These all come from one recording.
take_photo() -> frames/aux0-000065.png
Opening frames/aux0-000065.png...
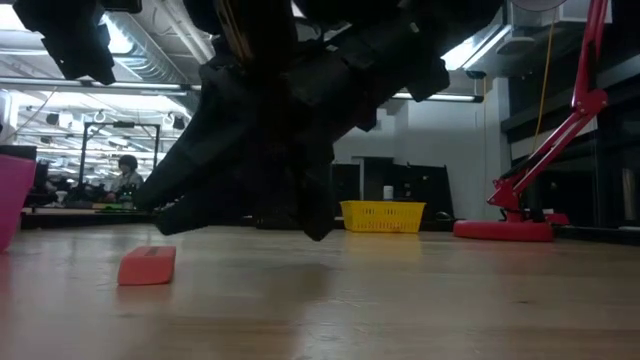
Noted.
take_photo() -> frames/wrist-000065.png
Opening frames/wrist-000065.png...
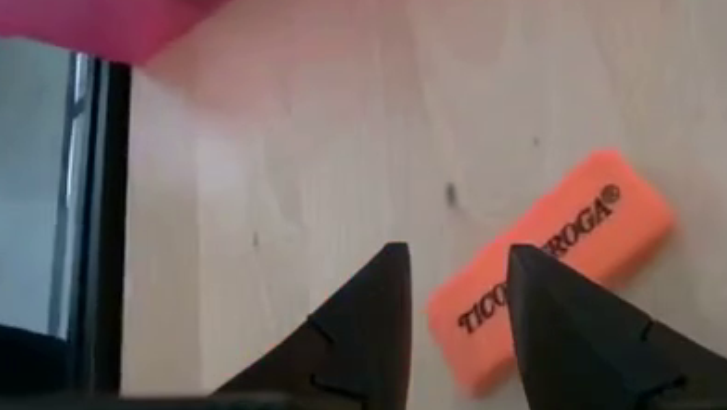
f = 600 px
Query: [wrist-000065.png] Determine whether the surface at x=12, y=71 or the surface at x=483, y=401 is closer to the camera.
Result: The surface at x=483, y=401 is nearer the lens.
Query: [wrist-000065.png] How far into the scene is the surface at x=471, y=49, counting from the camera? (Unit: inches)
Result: Roughly 6.1 inches.
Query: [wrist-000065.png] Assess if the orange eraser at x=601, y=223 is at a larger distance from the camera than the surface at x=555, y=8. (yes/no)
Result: No
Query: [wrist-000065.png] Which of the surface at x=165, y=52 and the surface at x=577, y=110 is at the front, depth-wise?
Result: I'd say the surface at x=577, y=110.
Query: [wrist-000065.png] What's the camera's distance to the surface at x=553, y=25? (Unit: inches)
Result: Estimated at 5.5 inches.
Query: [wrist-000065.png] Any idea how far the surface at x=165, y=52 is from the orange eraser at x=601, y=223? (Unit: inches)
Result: They're about 7.8 inches apart.
